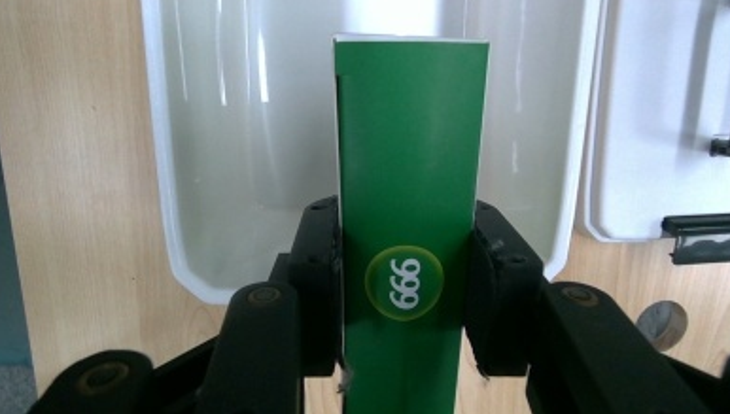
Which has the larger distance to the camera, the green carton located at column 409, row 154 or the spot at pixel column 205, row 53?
The spot at pixel column 205, row 53.

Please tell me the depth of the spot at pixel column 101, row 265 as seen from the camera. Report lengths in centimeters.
29.8 cm.

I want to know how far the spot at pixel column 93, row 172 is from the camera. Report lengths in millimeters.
284 mm.

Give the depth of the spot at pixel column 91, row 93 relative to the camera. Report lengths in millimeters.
273 mm.

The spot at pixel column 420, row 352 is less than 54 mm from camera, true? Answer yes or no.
No.

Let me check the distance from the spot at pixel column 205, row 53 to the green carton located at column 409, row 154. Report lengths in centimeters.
22.9 cm.

